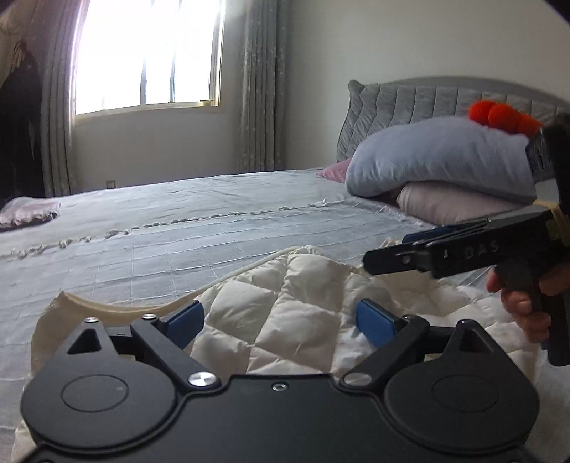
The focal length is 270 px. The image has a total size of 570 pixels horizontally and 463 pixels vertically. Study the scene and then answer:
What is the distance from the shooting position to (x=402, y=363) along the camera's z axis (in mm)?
69

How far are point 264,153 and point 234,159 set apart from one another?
0.931ft

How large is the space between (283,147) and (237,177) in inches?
53.07

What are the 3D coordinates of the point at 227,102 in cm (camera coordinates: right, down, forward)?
(-47.2, -126.9, 215.8)

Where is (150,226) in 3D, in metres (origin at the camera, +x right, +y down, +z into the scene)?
(-0.339, -0.039, 0.641)

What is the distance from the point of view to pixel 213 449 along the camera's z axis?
38 mm

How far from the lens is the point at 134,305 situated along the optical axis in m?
0.339

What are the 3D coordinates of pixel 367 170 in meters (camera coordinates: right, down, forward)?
(0.336, -0.270, 0.948)

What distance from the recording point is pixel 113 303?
333mm

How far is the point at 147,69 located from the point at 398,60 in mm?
2050

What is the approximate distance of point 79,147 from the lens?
1.614 meters

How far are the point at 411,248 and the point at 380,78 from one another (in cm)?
178.1

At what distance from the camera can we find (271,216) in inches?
29.20

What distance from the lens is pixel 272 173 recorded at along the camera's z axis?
4.769ft

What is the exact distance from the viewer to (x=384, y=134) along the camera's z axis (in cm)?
97.0

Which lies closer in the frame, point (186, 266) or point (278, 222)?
point (186, 266)

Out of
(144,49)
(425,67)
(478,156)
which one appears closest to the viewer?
(478,156)

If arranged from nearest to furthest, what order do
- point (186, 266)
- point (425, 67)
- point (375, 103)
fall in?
point (186, 266)
point (425, 67)
point (375, 103)

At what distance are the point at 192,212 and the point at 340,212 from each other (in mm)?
457

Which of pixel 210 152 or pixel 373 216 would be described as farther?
pixel 210 152

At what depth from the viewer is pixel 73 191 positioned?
5.335ft

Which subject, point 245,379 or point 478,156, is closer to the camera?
point 245,379

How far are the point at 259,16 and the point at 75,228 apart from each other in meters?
2.447
